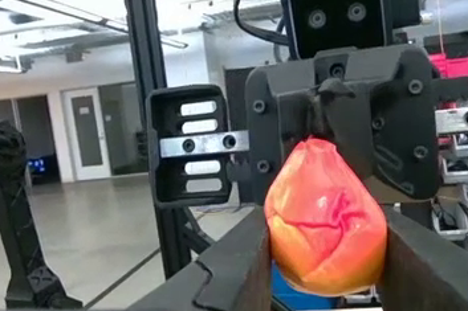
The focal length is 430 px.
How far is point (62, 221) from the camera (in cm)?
516.9
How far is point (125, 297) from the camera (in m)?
3.253
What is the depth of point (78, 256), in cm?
405.2
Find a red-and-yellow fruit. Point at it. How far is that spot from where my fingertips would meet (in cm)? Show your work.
Where the fingertips would meet: at (319, 225), depth ≈ 10.9 cm
Red-and-yellow fruit: at (325, 217), depth ≈ 9.0 cm
Ahead = object depth - fingertip depth = 9.0 - 10.9 = -1.9 cm
Right of the fingertips ≈ -0.1 cm
Down from the fingertips ≈ -0.5 cm
Total distance = √(ahead² + right² + down²) = √((-1.9)² + (-0.1)² + (-0.5)²) = 2.0 cm
